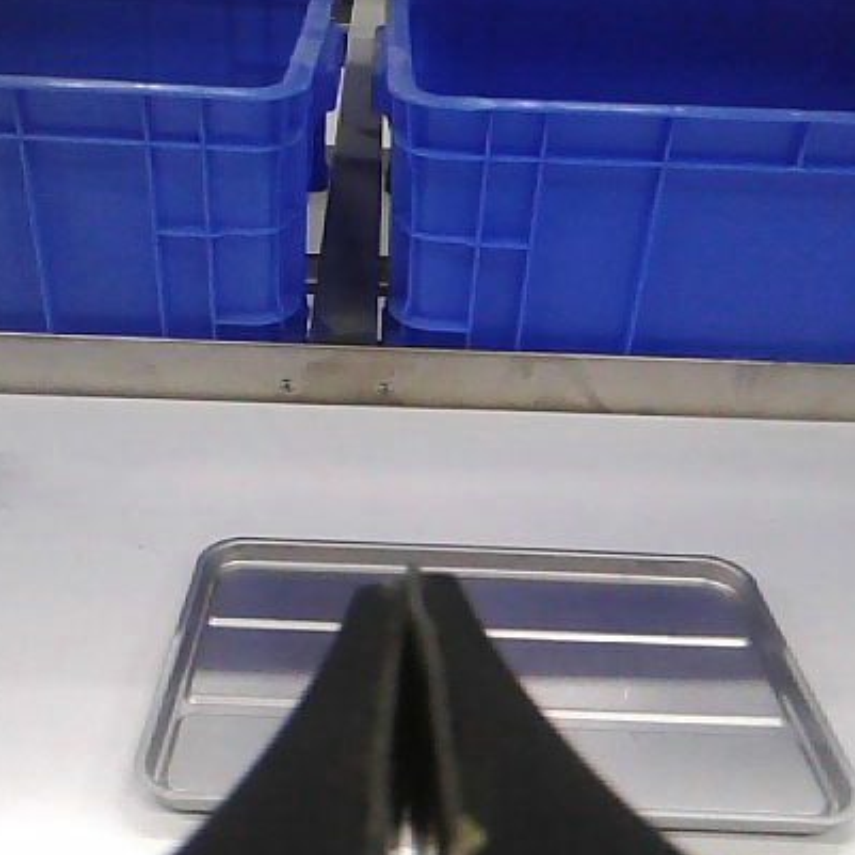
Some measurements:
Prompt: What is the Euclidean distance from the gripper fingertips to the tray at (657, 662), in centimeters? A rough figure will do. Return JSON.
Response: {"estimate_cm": 32}

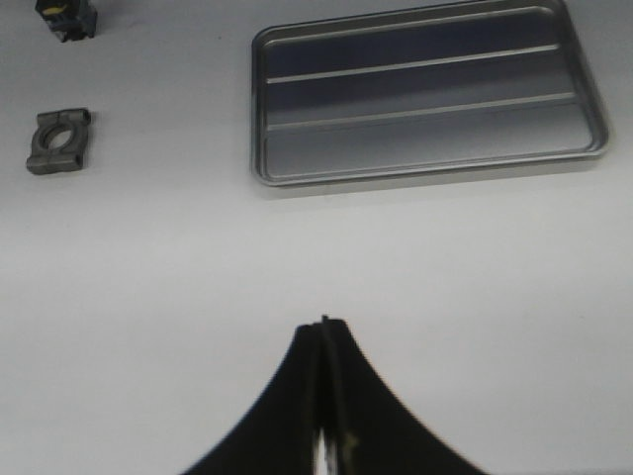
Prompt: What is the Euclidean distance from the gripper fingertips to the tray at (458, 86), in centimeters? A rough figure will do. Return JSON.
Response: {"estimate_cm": 29}

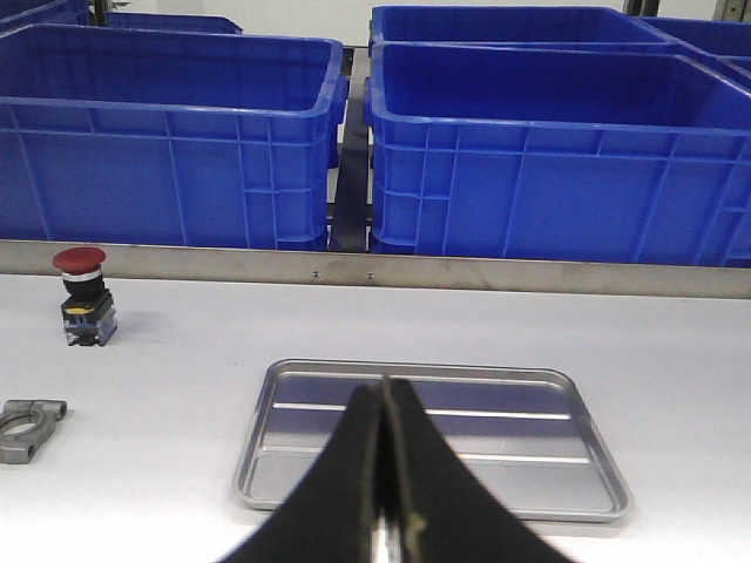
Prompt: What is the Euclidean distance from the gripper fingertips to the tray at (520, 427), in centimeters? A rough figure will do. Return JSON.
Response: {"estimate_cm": 32}

